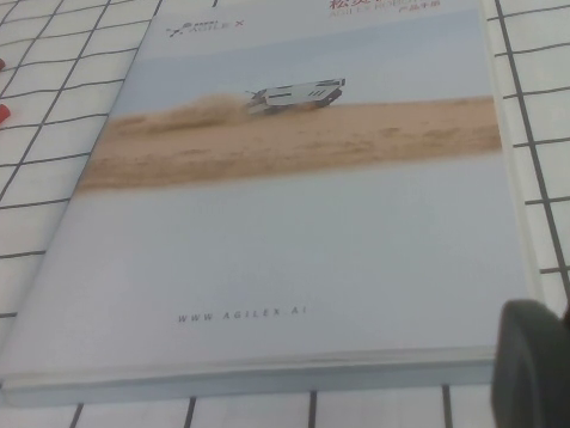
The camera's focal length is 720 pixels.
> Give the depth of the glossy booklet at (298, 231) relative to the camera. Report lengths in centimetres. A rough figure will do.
About 32cm.
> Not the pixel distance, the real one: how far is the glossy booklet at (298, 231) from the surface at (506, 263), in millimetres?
About 91mm.
